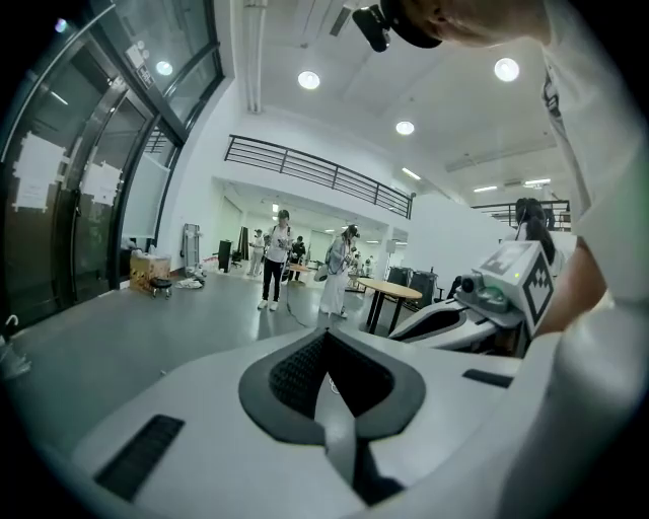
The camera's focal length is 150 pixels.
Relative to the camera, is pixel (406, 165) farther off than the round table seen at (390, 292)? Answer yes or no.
yes
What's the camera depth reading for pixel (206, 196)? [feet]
9.9
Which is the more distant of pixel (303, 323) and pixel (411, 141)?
pixel (411, 141)
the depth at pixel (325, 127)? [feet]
13.3
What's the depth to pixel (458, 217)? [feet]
11.8
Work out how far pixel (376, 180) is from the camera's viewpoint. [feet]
15.9
